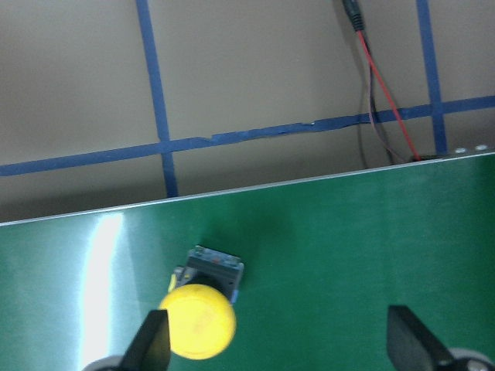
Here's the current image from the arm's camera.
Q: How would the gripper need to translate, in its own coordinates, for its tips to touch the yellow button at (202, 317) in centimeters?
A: left 3.8, down 1.9 and forward 3.6
